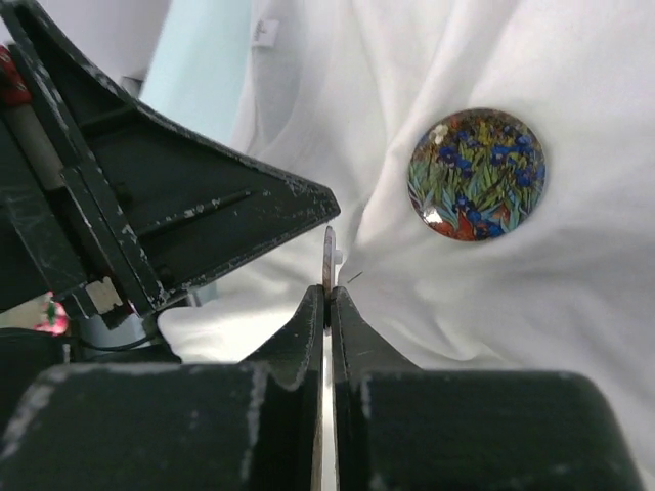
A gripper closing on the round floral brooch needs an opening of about 44mm.
